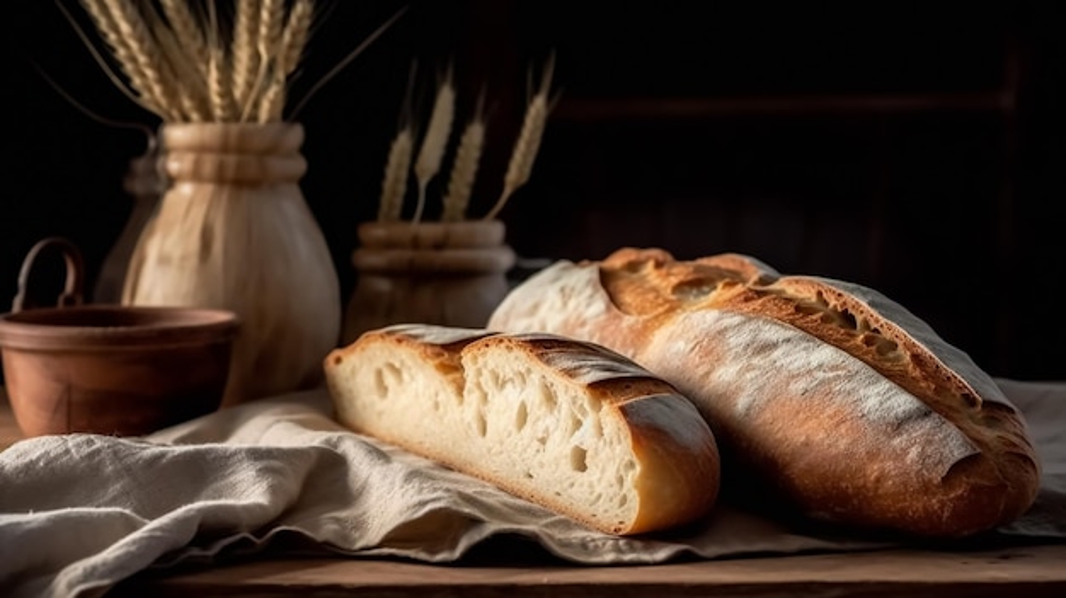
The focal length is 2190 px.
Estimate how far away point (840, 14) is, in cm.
164.3
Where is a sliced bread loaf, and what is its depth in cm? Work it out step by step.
Pixel: (533, 419)
Edge pixels: (329, 358), (717, 477)
Apparent span = √((717 − 329)² + (477 − 358)²) = 406 px
Real span ≈ 18.7 cm
Distance from the camera = focal length × real span / apparent span = 2190 × 18.7 / 406 = 100.9 cm
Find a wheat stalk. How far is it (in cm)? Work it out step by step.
Pixel: (527, 142)
Edge pixels: (492, 218), (552, 60)
Apparent span = √((552 − 492)² + (218 − 60)²) = 169 px
Real span ≈ 10.3 cm
Distance from the camera = focal length × real span / apparent span = 2190 × 10.3 / 169 = 133.5 cm
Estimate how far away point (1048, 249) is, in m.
1.624
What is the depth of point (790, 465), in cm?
97.1
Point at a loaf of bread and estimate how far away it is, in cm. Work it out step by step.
Pixel: (804, 385)
Edge pixels: (538, 273), (1034, 493)
Apparent span = √((1034 − 538)² + (493 − 273)²) = 543 px
Real span ≈ 24.7 cm
Distance from the camera = focal length × real span / apparent span = 2190 × 24.7 / 543 = 99.6 cm
